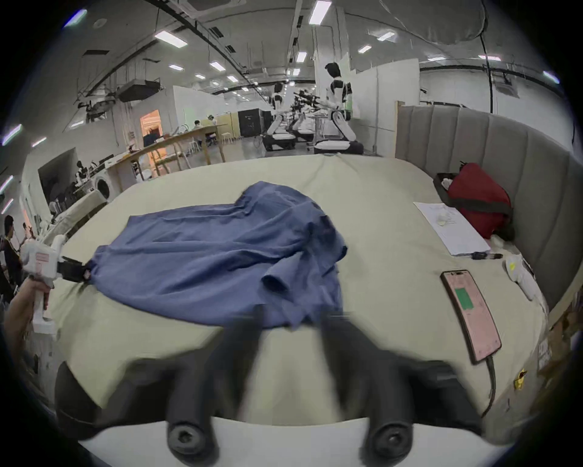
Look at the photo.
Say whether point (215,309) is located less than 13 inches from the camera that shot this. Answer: Yep.
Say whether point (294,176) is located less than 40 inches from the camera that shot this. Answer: Yep.
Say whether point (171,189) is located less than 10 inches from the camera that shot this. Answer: Nope.
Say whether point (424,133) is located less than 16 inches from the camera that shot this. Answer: Nope.
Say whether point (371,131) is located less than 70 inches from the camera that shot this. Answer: Nope.
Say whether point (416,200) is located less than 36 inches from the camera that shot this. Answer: Yep.
